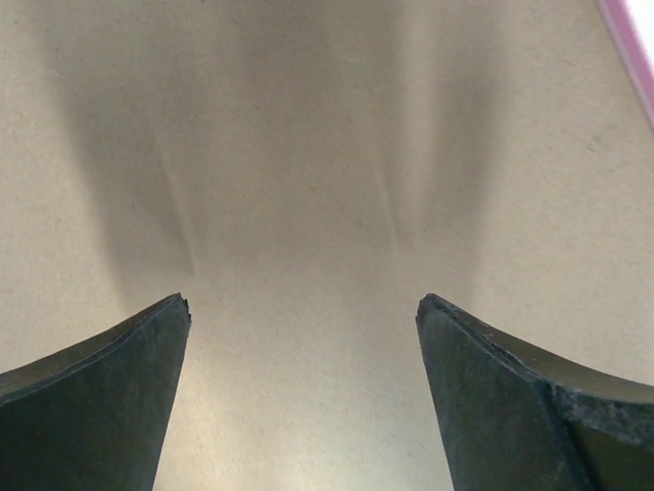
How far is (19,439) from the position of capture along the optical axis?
59 millimetres

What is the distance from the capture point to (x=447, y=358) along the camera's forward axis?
11.7cm

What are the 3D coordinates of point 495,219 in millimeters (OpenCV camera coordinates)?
(60, -9, 162)

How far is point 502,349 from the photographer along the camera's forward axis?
3.75 inches

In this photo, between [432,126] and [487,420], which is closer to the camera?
[487,420]

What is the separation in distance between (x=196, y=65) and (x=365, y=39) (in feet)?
0.177

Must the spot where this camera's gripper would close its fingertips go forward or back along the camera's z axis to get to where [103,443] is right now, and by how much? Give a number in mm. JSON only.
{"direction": "back", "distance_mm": 64}

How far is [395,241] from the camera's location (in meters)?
0.164

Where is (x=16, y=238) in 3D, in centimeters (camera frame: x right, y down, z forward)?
(-12.0, -0.3, 16.3)

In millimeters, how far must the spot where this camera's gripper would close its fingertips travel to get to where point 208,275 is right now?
42

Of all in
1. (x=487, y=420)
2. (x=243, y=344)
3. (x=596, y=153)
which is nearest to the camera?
(x=487, y=420)

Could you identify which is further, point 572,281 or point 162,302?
point 572,281

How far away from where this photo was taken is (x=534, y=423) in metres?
0.074

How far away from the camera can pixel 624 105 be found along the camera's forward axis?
0.146 meters

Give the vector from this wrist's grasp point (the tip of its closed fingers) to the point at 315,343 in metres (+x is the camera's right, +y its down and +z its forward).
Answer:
(0.004, 0.020, 0.031)

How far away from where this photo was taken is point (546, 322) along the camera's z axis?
0.179 meters

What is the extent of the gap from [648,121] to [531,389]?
0.394 feet

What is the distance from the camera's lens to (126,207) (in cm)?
15.7

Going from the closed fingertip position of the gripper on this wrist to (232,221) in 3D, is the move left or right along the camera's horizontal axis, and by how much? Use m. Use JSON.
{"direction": "left", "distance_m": 0.026}

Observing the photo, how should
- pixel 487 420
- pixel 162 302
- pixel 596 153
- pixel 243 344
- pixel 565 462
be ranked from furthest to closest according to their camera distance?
pixel 243 344
pixel 596 153
pixel 162 302
pixel 487 420
pixel 565 462

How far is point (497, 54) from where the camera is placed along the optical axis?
0.142 meters

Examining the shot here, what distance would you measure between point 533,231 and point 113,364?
14.4cm

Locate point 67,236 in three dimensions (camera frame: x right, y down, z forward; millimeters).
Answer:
(-99, -3, 163)

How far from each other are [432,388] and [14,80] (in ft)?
0.541

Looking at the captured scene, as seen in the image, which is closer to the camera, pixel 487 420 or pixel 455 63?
pixel 487 420

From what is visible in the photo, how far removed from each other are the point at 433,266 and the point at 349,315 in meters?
0.038

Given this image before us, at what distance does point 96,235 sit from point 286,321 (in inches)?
3.15
